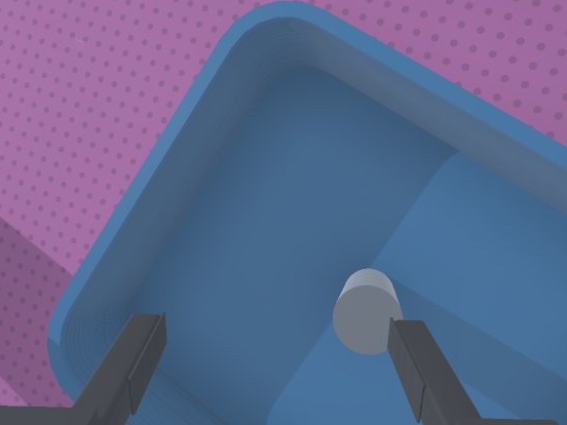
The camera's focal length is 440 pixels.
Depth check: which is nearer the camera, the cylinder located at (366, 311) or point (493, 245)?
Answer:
the cylinder located at (366, 311)
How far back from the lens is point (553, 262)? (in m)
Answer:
~0.211 meters
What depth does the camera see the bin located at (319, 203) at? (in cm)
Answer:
~23.3 centimeters
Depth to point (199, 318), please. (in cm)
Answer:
~24.4 centimeters
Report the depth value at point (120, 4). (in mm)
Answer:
~264 millimeters
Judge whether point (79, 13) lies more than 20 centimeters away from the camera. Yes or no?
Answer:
yes
